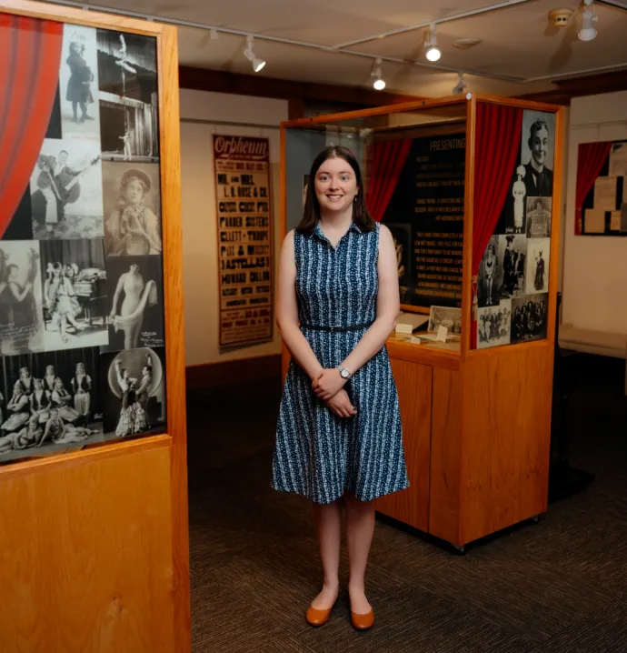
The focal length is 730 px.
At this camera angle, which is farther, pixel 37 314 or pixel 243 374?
pixel 243 374

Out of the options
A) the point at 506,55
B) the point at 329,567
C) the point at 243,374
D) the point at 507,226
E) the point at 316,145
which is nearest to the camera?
the point at 329,567

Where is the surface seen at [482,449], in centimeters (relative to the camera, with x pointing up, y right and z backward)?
(-53, 73, -318)

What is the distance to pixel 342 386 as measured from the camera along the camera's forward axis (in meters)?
2.38

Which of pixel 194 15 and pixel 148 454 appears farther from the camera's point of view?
pixel 194 15

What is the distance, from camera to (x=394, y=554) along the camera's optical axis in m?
3.18

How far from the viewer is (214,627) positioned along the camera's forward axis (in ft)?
8.52

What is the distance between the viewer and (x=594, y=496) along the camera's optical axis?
387 cm

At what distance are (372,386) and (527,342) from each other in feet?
3.87

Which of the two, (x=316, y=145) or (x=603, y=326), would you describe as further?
(x=603, y=326)

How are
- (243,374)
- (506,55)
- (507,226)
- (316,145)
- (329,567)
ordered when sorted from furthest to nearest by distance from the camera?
(243,374) → (506,55) → (316,145) → (507,226) → (329,567)

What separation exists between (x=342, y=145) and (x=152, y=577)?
2461mm

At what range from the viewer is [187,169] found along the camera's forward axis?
5.97 m

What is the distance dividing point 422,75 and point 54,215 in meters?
5.18

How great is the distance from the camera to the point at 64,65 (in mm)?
1663

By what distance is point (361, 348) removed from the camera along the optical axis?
2.39 metres

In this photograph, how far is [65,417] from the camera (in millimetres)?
1769

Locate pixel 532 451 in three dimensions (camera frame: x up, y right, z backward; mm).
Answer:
(-585, 1027, -3424)

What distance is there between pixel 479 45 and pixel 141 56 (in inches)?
155

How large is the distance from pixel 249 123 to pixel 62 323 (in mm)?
4870

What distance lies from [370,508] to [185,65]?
4375 mm

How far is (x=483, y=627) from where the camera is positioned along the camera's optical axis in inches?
102

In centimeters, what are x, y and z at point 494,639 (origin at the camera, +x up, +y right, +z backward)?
(-108, 62, -252)
